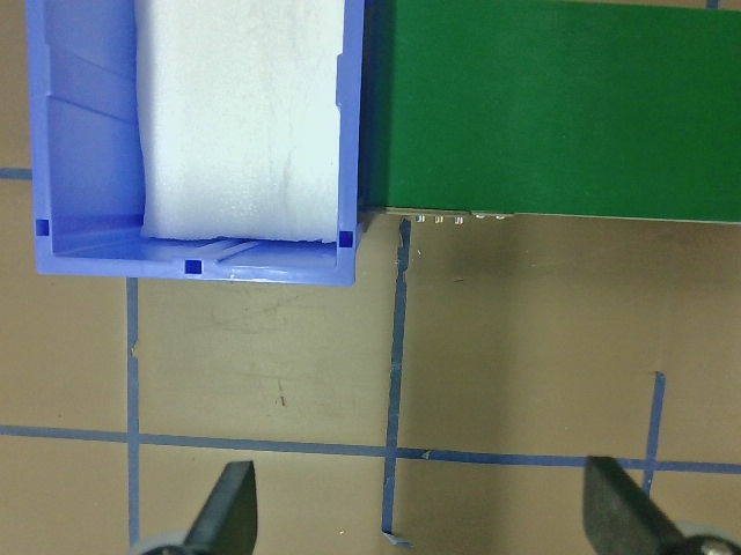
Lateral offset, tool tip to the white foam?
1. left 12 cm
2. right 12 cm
1
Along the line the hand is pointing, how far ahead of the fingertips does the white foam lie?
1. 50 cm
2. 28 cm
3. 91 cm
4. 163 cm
2
